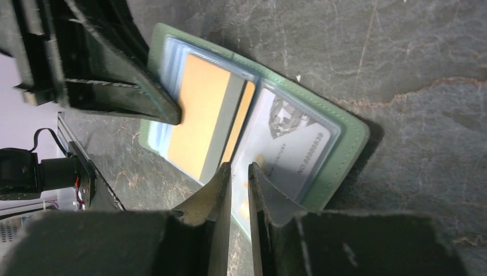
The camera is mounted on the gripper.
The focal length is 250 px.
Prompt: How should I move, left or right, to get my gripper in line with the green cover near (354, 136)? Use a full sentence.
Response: Compared with the jaws, the green cover near (354, 136) is off to the right.

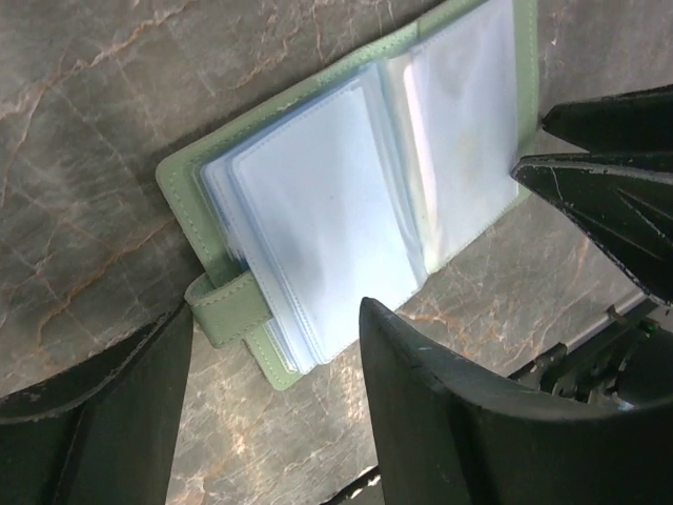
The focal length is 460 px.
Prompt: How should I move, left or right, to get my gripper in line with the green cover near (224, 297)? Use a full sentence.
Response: Compared with the jaws, the green cover near (224, 297) is off to the left.

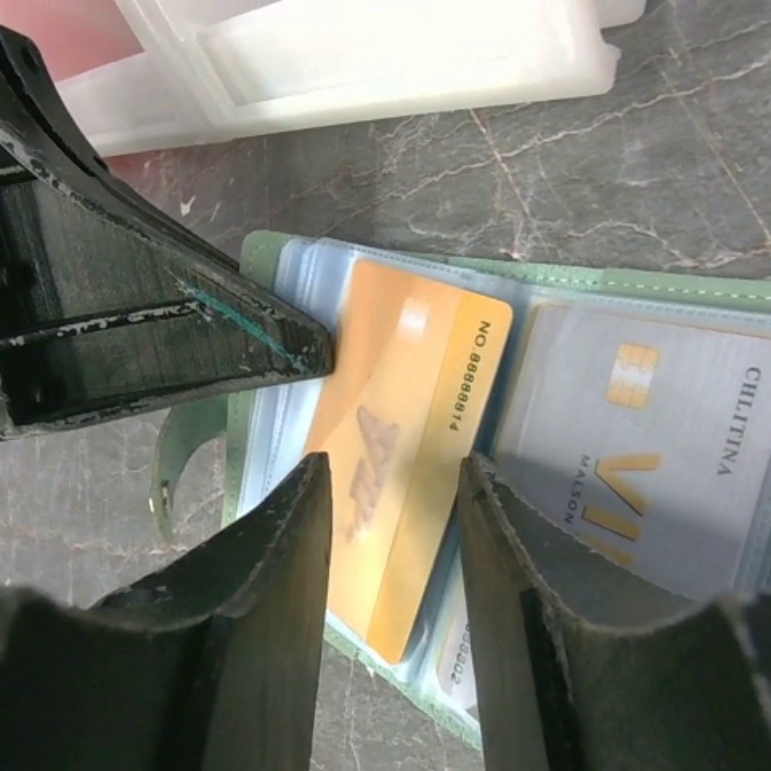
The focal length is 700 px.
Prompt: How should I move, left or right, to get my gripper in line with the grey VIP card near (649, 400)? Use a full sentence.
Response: Compared with the jaws, the grey VIP card near (649, 400) is off to the right.

